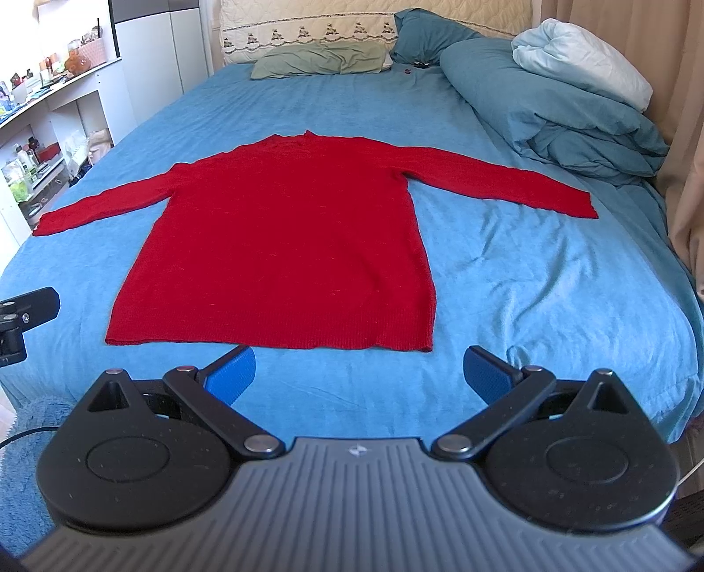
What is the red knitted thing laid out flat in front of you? It is a long-sleeved red sweater.
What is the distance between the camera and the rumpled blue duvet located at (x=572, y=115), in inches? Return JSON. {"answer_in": 22.3}
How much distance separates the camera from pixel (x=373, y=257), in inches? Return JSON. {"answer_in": 17.7}
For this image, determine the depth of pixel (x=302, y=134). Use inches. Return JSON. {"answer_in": 31.0}
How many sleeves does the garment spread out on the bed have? It has two sleeves.
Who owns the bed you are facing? I can't tell from the photo who owns the bed.
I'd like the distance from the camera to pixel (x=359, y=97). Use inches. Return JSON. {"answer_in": 42.3}
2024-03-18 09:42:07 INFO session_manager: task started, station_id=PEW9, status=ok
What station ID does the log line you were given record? The station ID in the log line is PEW9.
